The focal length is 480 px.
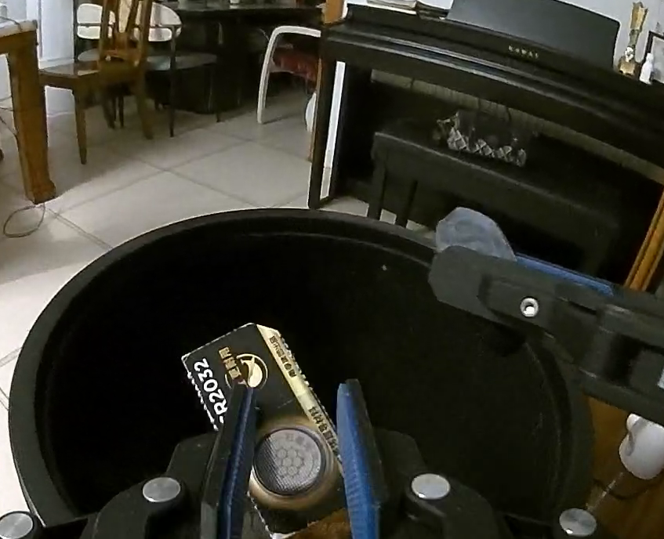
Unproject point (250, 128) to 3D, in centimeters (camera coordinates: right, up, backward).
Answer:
(-49.6, 88.0, -288.6)

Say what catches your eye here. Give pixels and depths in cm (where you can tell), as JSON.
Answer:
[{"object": "black trash bin", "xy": [48, 384], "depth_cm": 19.9}, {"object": "black piano", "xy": [504, 93], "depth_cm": 135.4}, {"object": "black-and-gold coin battery pack", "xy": [264, 384]}]

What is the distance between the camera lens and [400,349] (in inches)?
13.60

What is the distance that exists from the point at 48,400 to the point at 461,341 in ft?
0.83

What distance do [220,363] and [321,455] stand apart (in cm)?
4.3

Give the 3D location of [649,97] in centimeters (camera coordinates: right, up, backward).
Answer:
(97.5, 52.6, -117.7)

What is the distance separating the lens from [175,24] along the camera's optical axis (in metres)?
2.31

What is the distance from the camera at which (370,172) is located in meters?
2.07

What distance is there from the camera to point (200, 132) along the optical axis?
2.74 meters

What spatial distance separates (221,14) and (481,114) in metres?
2.49

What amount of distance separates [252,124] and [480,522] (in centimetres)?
312.3

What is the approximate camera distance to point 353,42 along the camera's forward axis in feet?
5.25

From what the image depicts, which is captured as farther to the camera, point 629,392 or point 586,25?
point 586,25

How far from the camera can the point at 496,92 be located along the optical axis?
1.37 meters

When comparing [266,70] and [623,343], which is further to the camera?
[266,70]

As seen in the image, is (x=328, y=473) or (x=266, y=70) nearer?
(x=328, y=473)

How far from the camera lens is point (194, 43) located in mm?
2749

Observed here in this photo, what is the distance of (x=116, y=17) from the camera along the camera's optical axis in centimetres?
233.2
